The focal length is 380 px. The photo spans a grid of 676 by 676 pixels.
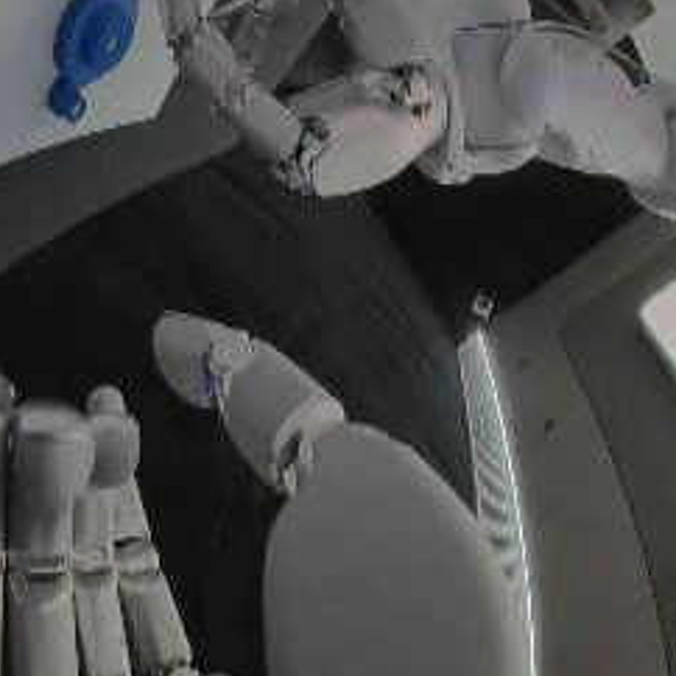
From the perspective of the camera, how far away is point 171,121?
418mm

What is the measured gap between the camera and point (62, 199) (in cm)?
29.3

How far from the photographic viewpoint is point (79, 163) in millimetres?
284

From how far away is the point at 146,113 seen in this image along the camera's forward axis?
334 mm

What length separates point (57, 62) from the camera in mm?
169
